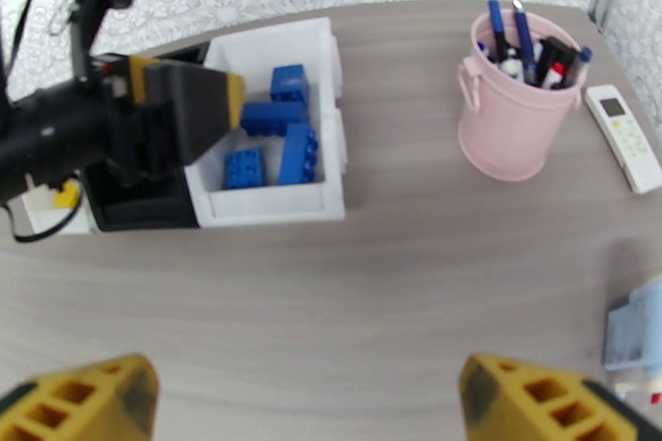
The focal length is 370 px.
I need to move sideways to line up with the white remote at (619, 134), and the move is 0.309 m right.
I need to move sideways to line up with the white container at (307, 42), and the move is 0.007 m left.
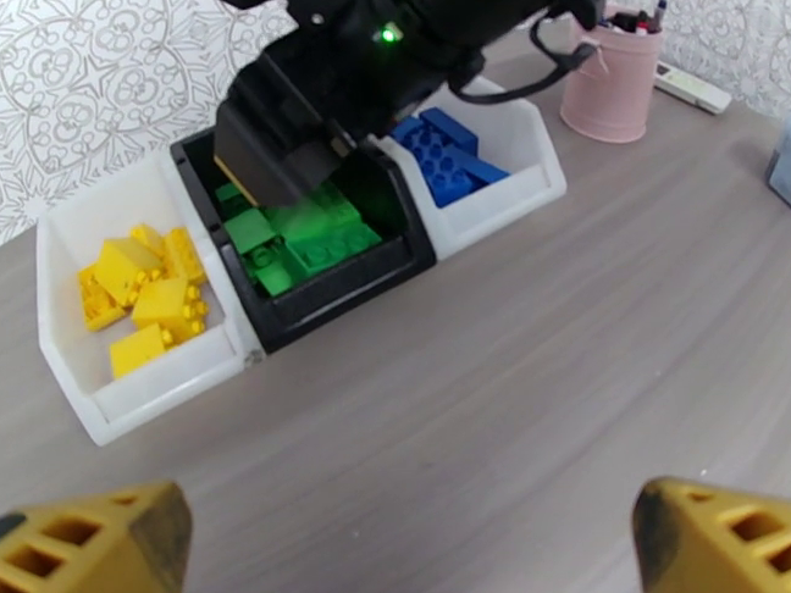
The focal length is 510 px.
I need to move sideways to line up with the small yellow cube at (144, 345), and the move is 0.158 m left.
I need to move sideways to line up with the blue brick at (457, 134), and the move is 0.045 m right.
